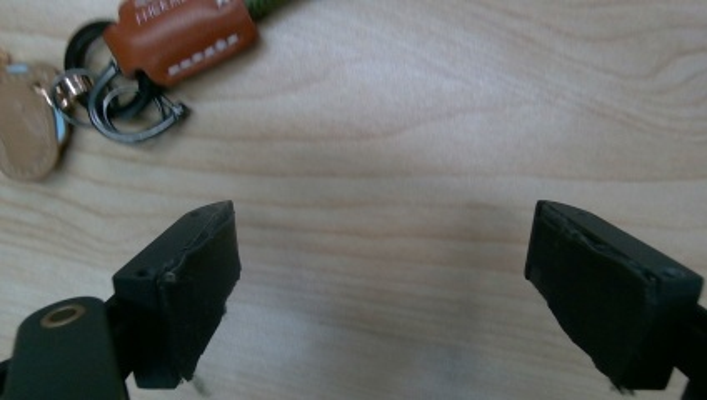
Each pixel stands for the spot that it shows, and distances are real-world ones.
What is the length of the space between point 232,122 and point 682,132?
0.142m

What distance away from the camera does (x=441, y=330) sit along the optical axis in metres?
0.123

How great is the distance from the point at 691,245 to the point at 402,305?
0.320 ft

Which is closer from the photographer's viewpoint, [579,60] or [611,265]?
[611,265]

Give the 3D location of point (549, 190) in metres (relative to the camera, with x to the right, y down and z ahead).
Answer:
(0.064, -0.003, 0.117)

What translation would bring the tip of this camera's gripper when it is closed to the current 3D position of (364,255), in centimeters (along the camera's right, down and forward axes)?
(-0.5, 1.0, 0.7)

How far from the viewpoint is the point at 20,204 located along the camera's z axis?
11.7cm

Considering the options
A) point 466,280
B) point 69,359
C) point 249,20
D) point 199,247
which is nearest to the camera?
point 69,359

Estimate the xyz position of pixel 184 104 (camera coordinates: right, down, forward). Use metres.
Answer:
(-0.051, -0.029, 0.109)

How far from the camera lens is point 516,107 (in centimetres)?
11.3

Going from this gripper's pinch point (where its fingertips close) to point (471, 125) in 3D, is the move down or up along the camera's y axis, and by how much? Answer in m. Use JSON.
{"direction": "up", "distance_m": 0.032}

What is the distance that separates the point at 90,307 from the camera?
6.2 cm

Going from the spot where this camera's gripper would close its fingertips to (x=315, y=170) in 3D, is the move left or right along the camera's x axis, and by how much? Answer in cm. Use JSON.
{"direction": "left", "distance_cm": 2.0}

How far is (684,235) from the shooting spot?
11.9 cm

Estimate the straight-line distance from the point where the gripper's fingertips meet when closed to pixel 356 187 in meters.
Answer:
0.015

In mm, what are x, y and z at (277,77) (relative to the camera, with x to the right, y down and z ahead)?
(-23, -38, 111)

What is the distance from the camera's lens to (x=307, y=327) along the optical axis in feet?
0.402

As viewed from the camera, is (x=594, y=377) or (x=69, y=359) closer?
(x=69, y=359)

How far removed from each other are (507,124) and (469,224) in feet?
0.111

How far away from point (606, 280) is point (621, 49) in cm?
8.4

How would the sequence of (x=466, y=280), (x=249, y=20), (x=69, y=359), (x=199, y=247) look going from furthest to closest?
(x=466, y=280)
(x=249, y=20)
(x=199, y=247)
(x=69, y=359)

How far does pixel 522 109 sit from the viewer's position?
0.371 ft

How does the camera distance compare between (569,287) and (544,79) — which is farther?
(544,79)

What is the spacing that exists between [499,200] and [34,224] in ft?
0.499

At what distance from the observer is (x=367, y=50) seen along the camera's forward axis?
110mm

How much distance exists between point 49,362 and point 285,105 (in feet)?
0.275

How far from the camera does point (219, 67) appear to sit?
11.1cm
